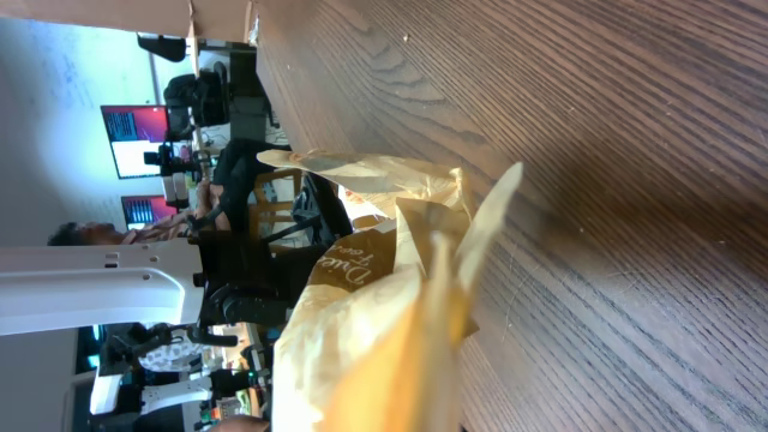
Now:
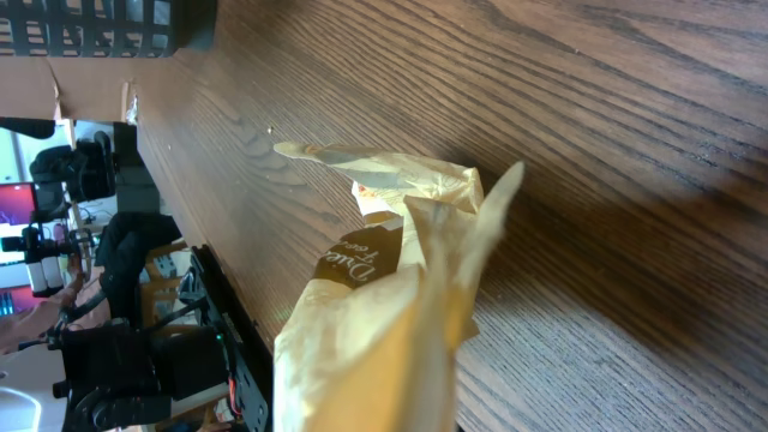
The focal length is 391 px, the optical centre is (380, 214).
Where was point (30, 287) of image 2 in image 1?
[164, 197]
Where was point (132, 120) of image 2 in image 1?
[253, 41]
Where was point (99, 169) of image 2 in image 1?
[216, 98]
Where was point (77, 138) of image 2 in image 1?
[200, 67]
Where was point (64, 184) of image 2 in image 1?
[189, 109]
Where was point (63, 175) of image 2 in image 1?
[188, 101]
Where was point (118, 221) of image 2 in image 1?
[232, 145]
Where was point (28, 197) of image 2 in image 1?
[162, 118]
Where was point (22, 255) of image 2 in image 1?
[158, 168]
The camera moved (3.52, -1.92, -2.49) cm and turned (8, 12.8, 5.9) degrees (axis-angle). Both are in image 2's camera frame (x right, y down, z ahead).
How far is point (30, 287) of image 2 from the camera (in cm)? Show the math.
Match in image 1: (164, 197)
Lens distortion: small
Corrected for the turn = (164, 197) rotated by (-8, -12.8, -5.9) degrees = (31, 285)
Disparity in y = 285 − 287 = -2 px, too small to triangulate
Estimated depth ≈ 254.4 cm
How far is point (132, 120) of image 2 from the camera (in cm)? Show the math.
Match in image 1: (253, 41)
Lens distortion: small
Corrected for the turn = (253, 41) rotated by (-8, -12.8, -5.9) degrees = (141, 107)
Disparity in y = 107 − 120 = -13 px
Pixels from centre = 107 − 214 = -107 px
Depth = (focal length × move down − pixels from centre × move ahead) / disparity = (391 × (-1.92) − (-107) × (-2.49)) / (-13) = (-750.72 − 266.43) / (-13) = -1017.15 / (-13) = 78.2 cm
